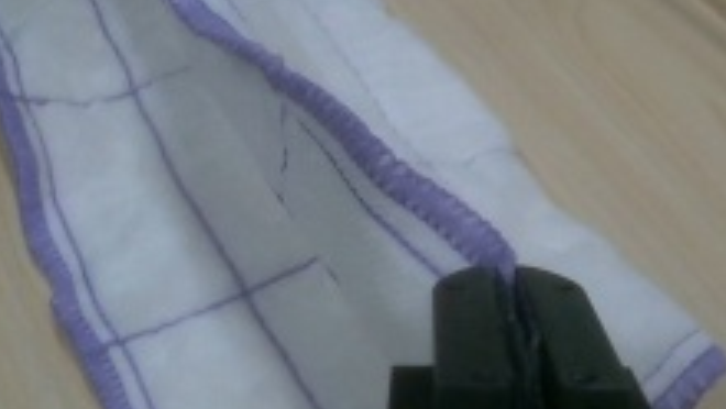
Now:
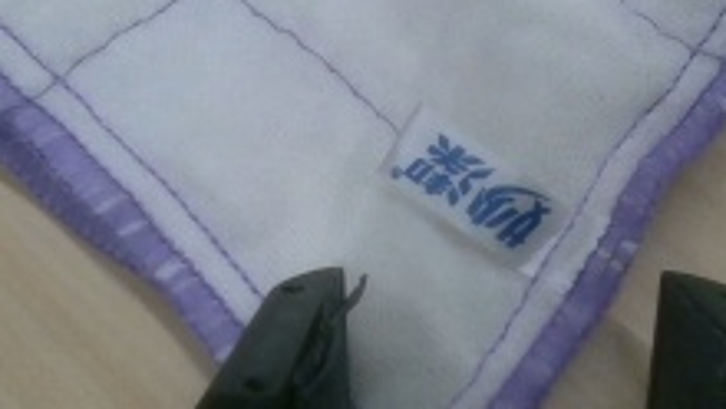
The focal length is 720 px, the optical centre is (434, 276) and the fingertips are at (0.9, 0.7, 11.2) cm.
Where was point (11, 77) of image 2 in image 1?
[93, 330]
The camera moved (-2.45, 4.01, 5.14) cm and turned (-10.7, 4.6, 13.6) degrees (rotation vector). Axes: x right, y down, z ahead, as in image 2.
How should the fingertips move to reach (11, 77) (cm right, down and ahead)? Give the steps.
In image 1: (93, 330)
Lens distortion: small
With the camera's turn undone = (93, 330) rotated by (10.7, -4.6, -13.6) degrees = (30, 285)
Disparity in y = 285 - 77 = 208 px
Pixels from centre = 285 - 276 = 9 px
Depth = (focal length * move down - pixels from centre * move ahead) / disparity = (720 * 4.01 - 9 * 5.14) / 208 = (2887.2 - 46.26) / 208 = 2840.94 / 208 = 13.7 cm
Right of the camera = (x - centre x) * depth / focal length = (11 - 434) * 13.7 / 720 = -8.0 cm
Down from the camera = (y - centre y) * depth / focal length = (77 - 276) * 13.7 / 720 = -3.8 cm
From the fingertips = (right, down, depth) - fingertips = (-8.0, -3.8, 13.7) - (0.9, 0.7, 11.2) = (-8.9, -4.5, 2.5) cm
Between the fingers? no
